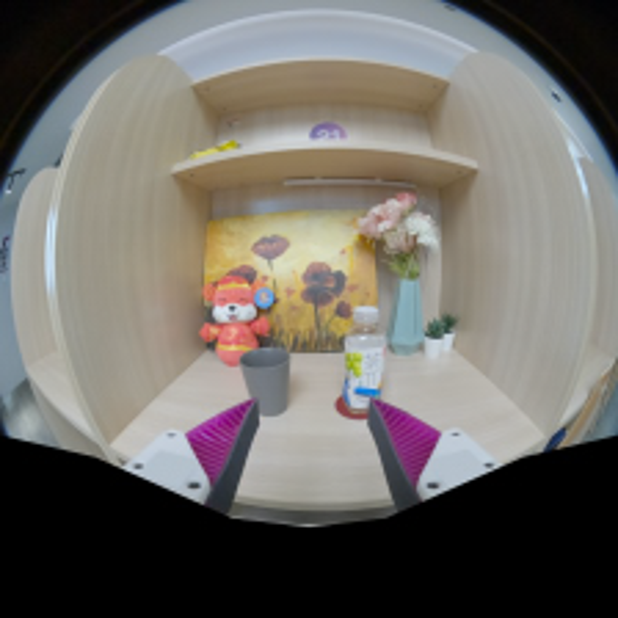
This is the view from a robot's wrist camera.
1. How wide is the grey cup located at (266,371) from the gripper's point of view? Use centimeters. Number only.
6.7
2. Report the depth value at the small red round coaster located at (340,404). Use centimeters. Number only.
41.7
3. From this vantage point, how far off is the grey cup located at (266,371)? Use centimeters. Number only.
35.4
